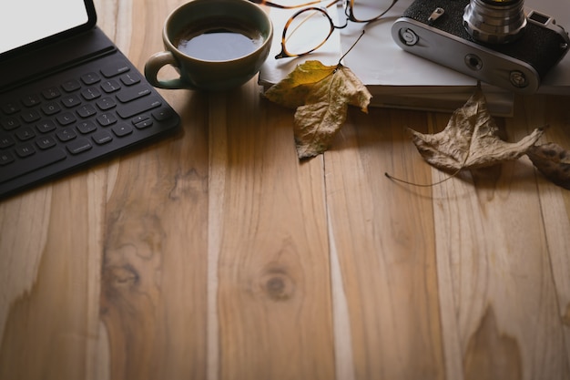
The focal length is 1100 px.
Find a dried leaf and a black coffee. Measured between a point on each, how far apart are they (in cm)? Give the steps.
Dried leaf: pixel (471, 139), depth ≈ 88.0 cm
Black coffee: pixel (218, 41), depth ≈ 91.1 cm
Offset across the image ≈ 22.2 cm
Depth offset = 91.1 - 88.0 = 3.1 cm
Straight-line distance = √(offset across the image² + depth offset²) = √(22.2² + 3.1²) = 22.4 cm
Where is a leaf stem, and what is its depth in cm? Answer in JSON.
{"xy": [423, 184], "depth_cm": 87.0}
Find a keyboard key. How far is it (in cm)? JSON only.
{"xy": [138, 107], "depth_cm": 90.5}
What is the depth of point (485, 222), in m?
0.85
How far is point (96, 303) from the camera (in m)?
0.81
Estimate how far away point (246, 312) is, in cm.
80.8
